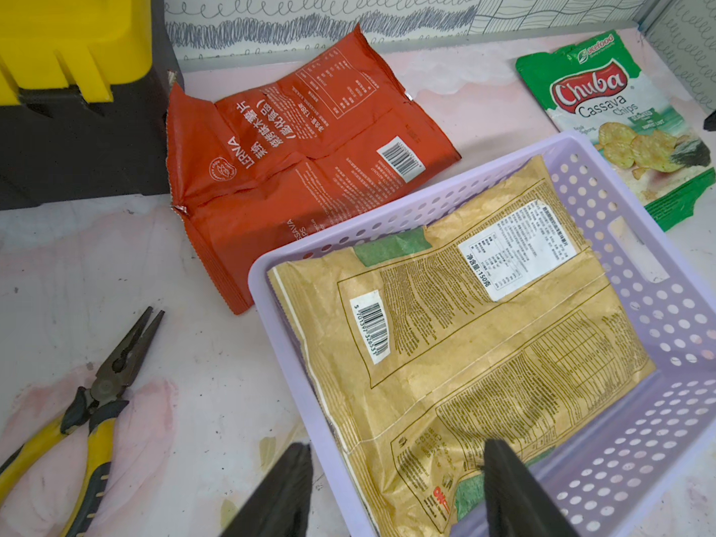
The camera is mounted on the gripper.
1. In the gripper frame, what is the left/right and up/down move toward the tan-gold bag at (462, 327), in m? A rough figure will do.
0.05 metres right, then 0.08 metres down
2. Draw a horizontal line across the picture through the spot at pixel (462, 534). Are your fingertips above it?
yes
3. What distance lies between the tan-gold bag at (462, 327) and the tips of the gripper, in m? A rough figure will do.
about 0.19 metres
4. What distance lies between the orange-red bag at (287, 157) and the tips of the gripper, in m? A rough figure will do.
about 0.30 metres
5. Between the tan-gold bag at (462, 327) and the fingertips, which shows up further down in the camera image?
the fingertips
